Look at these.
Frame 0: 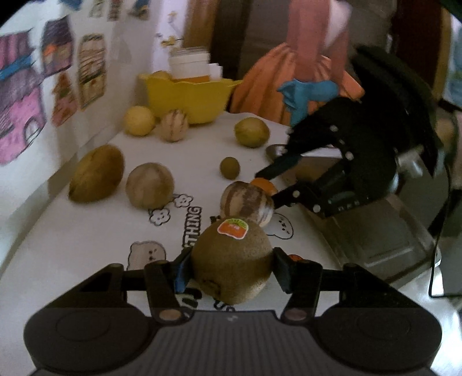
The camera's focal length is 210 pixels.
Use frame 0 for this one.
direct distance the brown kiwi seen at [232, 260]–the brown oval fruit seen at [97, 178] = 15.8 cm
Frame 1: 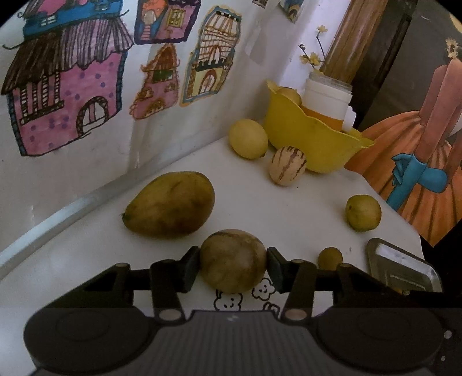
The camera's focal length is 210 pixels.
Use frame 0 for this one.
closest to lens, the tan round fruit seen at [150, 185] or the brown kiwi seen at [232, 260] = the brown kiwi
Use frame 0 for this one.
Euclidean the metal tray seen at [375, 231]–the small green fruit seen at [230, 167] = 21.5 cm
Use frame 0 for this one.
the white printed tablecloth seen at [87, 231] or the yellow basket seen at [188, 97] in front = the white printed tablecloth
